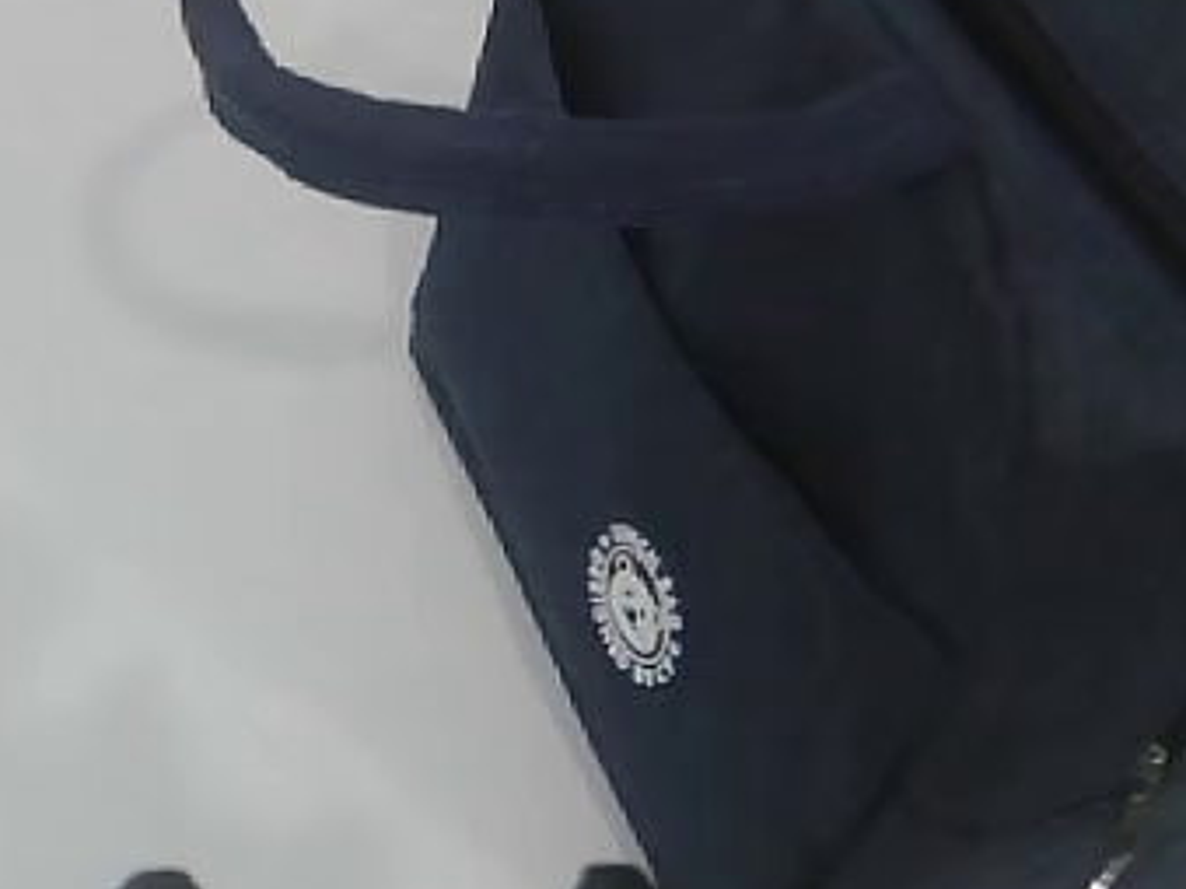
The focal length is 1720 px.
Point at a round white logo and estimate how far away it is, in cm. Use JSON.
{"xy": [627, 593], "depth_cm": 35.9}
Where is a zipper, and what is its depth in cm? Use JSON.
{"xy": [1180, 236], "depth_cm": 27.1}
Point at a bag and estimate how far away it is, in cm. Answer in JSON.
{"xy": [949, 295], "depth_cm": 26.2}
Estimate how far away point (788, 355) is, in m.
0.29
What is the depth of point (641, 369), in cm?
33.3
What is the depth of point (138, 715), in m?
0.40
